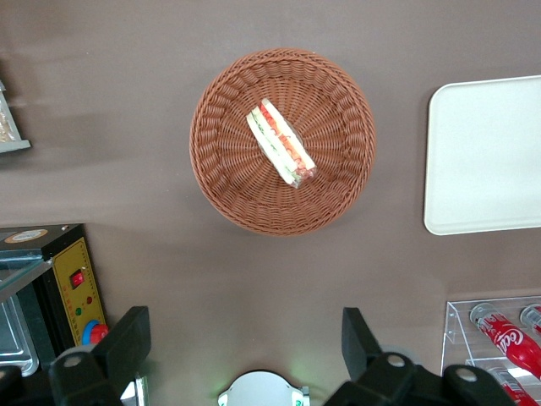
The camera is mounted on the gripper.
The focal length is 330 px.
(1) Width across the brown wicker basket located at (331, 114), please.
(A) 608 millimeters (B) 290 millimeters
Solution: B
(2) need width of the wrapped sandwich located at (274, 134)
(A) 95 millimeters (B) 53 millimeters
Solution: B
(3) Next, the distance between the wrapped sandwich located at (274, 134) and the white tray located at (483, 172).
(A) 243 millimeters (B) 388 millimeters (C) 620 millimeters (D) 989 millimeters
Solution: B
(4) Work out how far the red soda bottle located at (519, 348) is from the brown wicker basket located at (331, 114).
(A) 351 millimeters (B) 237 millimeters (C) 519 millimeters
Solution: C
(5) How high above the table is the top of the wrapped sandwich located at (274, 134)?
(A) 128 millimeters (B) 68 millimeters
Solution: A
